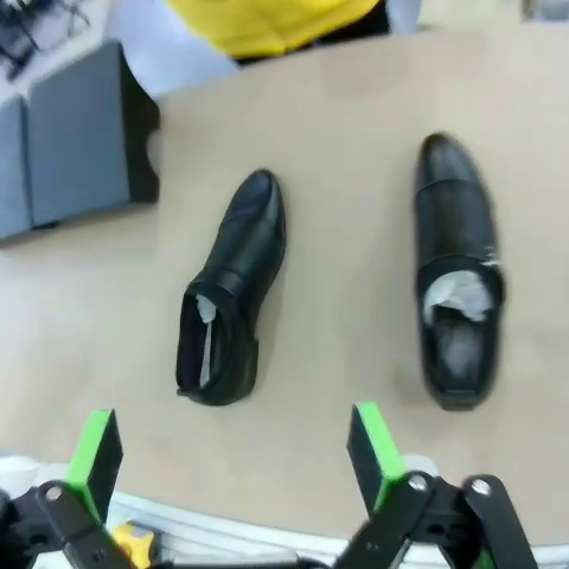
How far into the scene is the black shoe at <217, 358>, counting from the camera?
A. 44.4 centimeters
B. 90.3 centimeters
A.
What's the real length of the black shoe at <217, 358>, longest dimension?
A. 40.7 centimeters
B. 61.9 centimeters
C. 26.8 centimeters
C.
